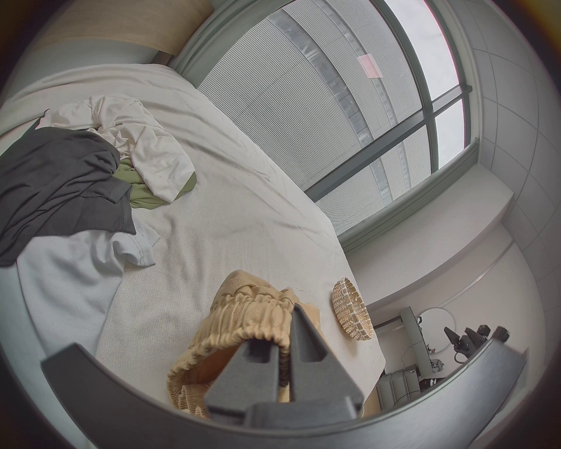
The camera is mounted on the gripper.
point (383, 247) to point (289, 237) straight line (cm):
176.3
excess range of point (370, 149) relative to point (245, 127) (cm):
19.8
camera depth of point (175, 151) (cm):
26.9
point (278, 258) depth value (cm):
43.4
